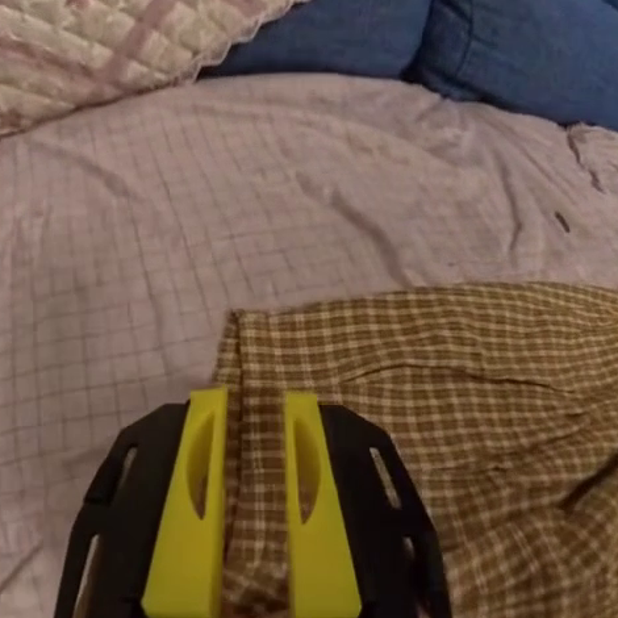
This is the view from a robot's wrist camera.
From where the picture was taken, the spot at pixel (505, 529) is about 10.2 inches away.
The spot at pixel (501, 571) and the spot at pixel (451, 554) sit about 2.1 inches from each other.
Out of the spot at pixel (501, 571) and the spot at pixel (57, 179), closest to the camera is the spot at pixel (501, 571).
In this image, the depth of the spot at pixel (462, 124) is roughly 28.0 inches.
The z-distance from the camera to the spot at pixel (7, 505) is 8.4 inches.
